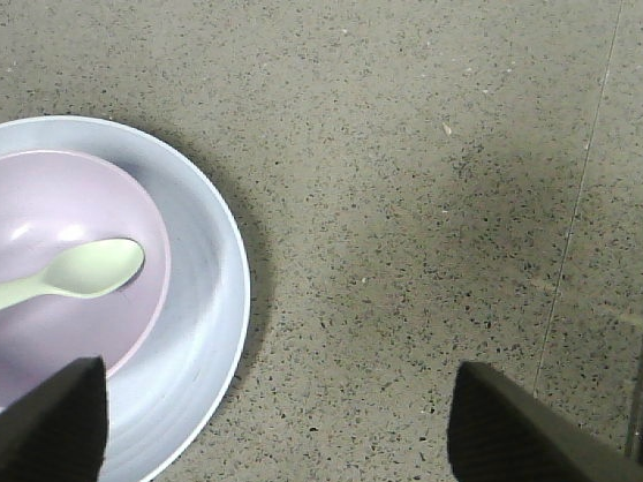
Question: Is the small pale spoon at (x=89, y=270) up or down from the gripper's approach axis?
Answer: down

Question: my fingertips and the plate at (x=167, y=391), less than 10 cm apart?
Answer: no

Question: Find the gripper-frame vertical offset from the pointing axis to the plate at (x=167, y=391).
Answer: down by 10.9 cm

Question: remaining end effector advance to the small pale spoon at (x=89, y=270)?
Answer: about 19.4 cm

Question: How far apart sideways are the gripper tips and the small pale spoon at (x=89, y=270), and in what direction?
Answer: left by 10.6 cm

